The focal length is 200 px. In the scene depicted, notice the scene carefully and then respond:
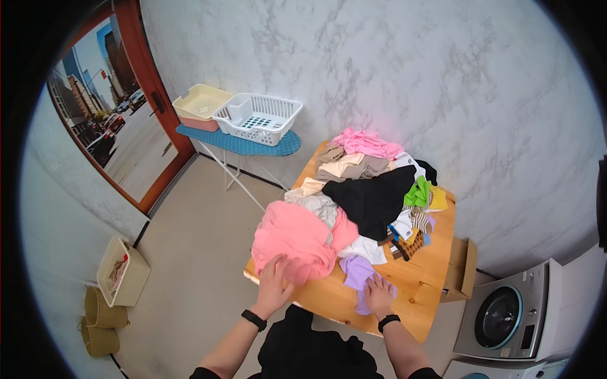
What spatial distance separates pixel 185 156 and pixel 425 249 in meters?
2.33

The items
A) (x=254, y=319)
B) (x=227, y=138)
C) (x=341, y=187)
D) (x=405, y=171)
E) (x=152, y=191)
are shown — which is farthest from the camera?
(x=152, y=191)

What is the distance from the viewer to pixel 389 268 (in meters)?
0.66

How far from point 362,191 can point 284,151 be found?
0.41 meters

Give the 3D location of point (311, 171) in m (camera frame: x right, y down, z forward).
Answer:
(-0.021, -0.133, 0.808)

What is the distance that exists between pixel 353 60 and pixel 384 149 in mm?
381

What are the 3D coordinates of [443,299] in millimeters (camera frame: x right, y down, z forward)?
(768, 580, 886)

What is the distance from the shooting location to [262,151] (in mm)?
863

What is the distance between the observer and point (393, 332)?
0.40 meters

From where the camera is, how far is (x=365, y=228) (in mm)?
648

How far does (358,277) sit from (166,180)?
208.9 centimetres

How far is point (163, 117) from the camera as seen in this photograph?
120.1 centimetres

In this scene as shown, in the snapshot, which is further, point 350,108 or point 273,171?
point 273,171

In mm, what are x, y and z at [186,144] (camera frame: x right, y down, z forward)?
(-1434, -654, 1734)

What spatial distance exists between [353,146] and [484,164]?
1.927 feet

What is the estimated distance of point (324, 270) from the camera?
2.007 ft

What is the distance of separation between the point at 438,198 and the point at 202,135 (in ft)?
4.20

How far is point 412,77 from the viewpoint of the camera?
1.677ft

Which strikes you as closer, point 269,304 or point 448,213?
point 269,304

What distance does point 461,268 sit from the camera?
0.93m

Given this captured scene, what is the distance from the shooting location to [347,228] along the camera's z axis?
0.66 m

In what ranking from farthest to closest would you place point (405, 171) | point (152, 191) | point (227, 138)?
point (152, 191) > point (227, 138) > point (405, 171)

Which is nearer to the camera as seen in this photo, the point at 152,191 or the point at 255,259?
the point at 255,259
